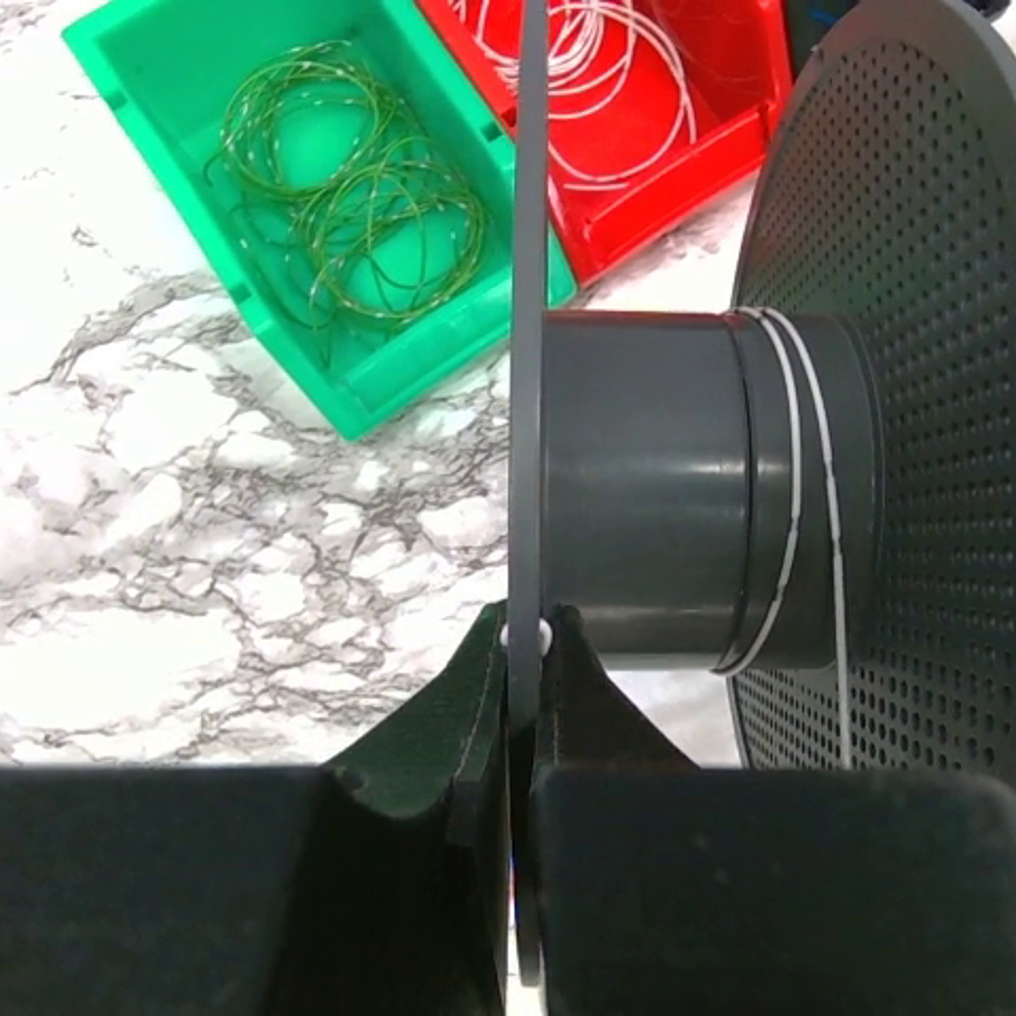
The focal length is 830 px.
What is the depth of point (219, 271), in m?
0.31
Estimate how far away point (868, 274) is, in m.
0.16
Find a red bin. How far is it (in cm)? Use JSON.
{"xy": [727, 41], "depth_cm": 35.6}
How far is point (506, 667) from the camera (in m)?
0.11
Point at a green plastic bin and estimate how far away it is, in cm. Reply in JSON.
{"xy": [168, 62], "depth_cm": 33.8}
